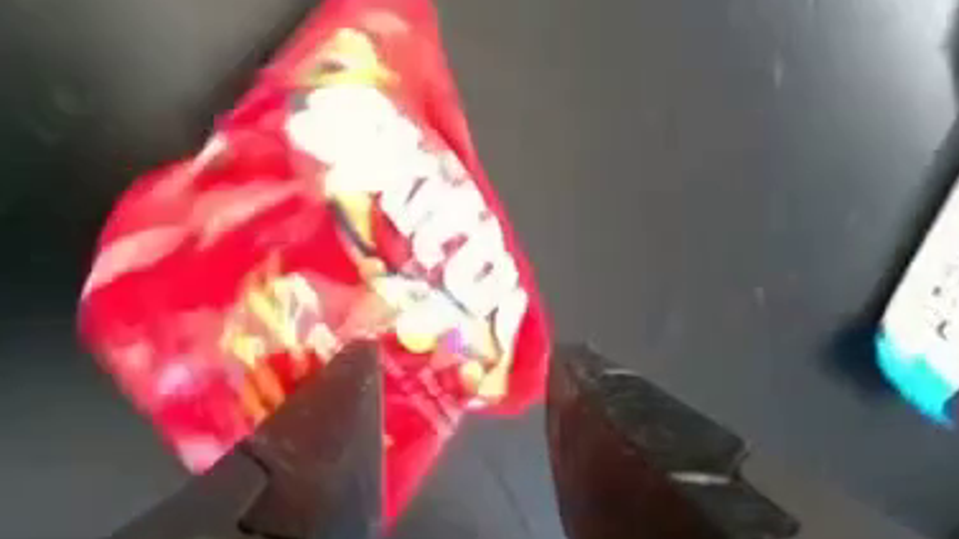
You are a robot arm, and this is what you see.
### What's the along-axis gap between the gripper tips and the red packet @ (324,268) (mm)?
Approx. 7mm.

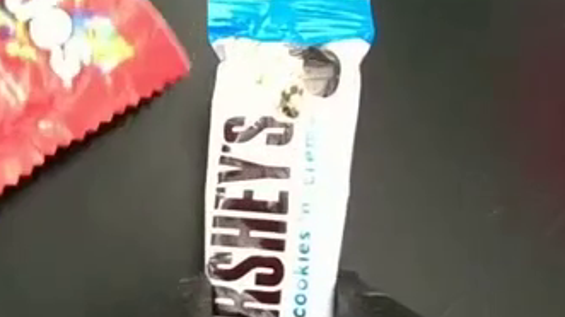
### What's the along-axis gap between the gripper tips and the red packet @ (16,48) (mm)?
Approx. 46mm.

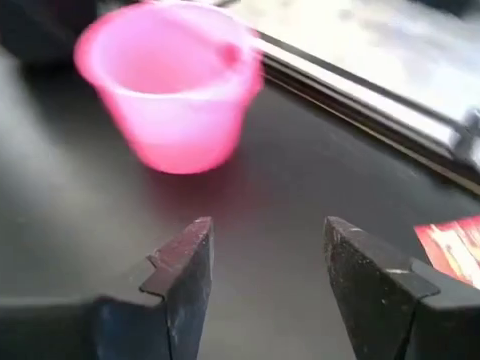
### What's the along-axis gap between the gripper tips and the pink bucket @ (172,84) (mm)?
Approx. 284mm.

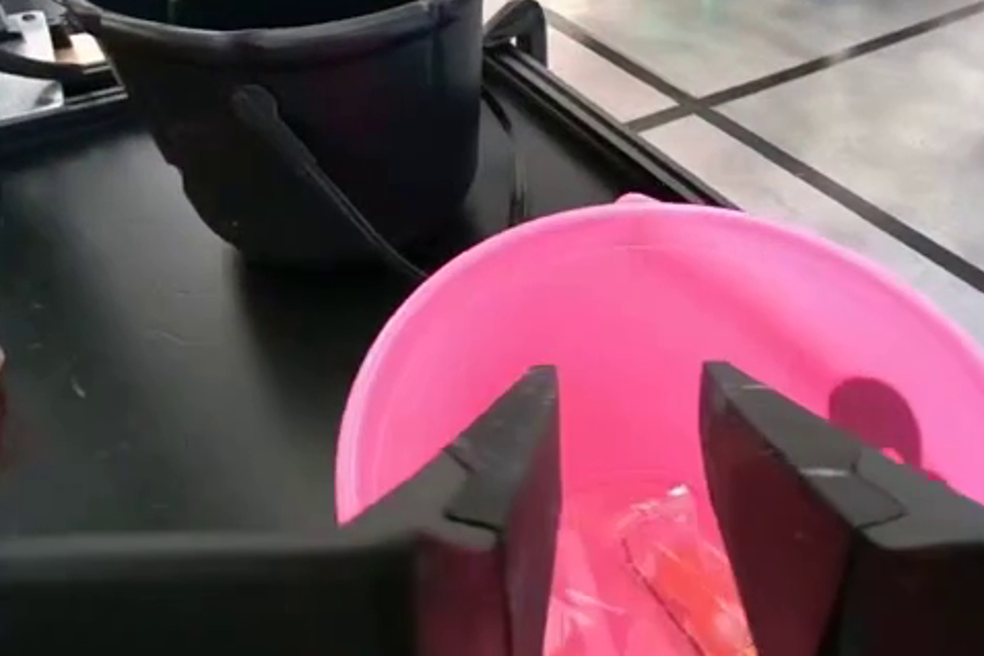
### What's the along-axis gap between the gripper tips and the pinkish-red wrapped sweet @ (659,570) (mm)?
Approx. 78mm.

